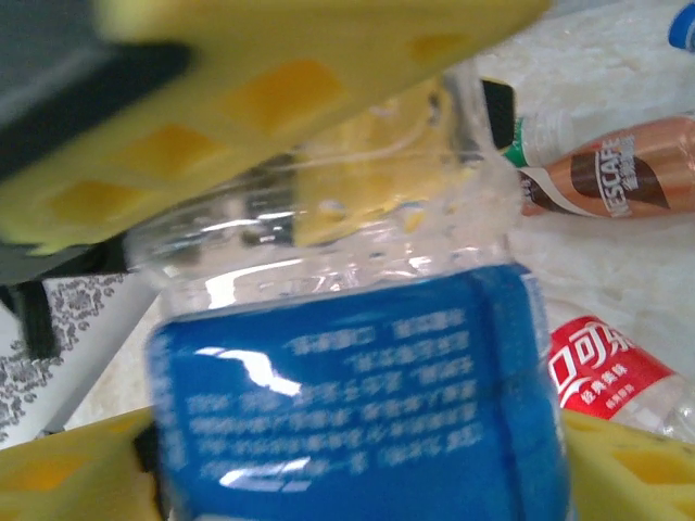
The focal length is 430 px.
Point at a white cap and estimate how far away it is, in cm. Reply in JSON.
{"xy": [546, 130], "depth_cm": 31.2}
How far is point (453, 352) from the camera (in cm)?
5.8
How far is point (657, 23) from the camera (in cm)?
36.4
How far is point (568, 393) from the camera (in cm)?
19.6
